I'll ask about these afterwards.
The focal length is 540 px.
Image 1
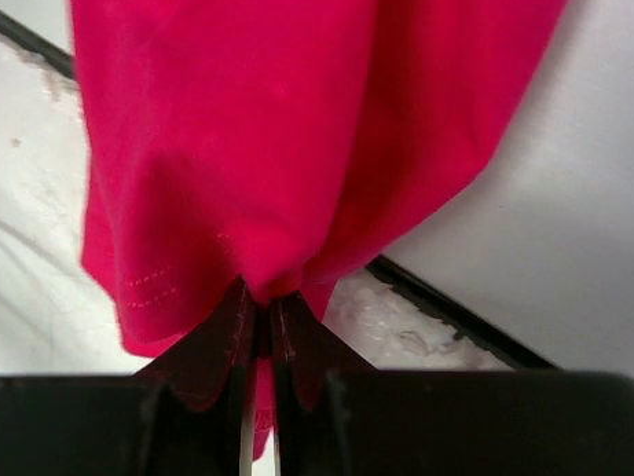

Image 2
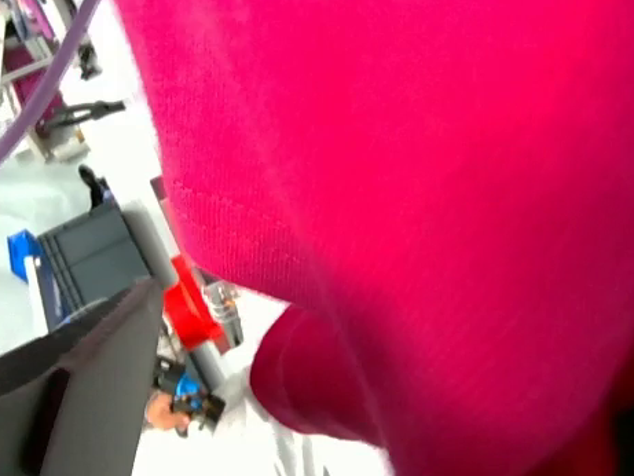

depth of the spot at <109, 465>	10.0 centimeters
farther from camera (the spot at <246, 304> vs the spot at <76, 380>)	the spot at <246, 304>
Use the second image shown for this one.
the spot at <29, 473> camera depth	6.8 centimeters
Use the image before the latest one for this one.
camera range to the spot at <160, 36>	12.9 centimeters
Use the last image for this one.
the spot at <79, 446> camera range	8.5 centimeters
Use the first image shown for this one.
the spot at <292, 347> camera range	9.2 centimeters
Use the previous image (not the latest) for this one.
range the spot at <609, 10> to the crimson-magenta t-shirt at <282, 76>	6.6 centimeters
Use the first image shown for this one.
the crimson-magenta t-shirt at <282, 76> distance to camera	11.6 centimeters
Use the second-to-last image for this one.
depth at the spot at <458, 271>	15.1 centimeters
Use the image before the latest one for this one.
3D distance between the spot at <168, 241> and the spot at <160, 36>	5.1 centimeters
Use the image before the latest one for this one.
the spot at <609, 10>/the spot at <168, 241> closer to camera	the spot at <609, 10>
